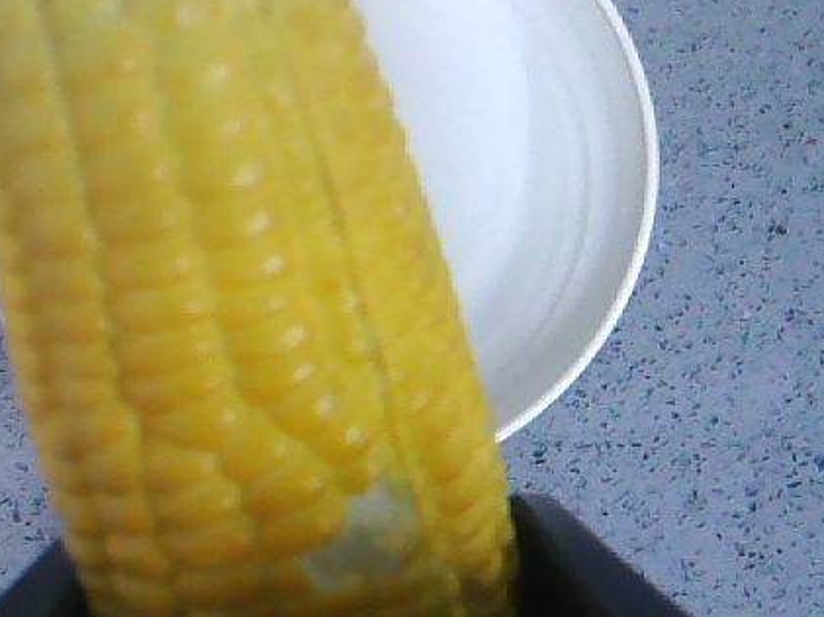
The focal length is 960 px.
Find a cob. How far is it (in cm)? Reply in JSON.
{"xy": [247, 382], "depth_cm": 8.3}
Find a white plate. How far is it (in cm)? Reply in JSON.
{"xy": [503, 49], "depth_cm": 29.6}
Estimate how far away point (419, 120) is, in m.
0.30
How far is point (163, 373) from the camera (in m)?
0.08
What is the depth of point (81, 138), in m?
0.08
